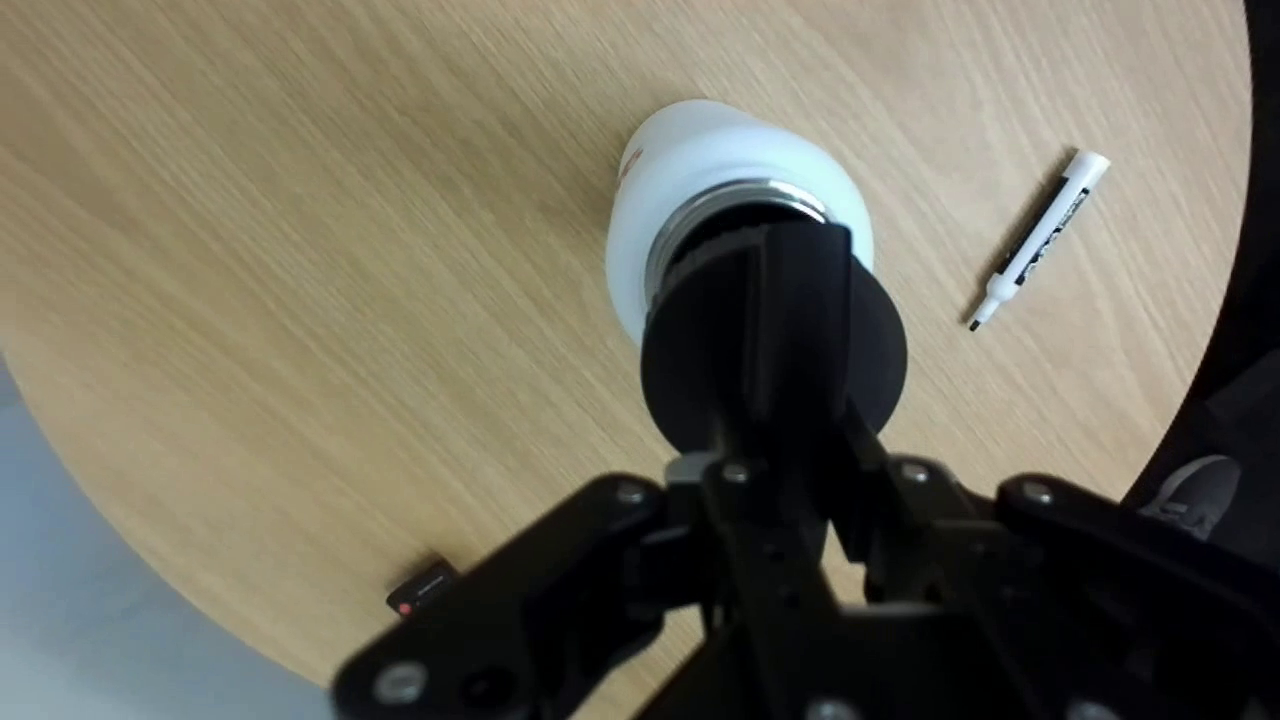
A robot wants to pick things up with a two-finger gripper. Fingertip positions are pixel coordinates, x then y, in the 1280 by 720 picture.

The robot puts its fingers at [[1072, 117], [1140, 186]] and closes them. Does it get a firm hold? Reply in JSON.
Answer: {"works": false, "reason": "slips"}

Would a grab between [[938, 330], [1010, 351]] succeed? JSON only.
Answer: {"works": false, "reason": "slips"}

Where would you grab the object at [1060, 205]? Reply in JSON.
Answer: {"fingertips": [[1002, 232], [1050, 257]]}

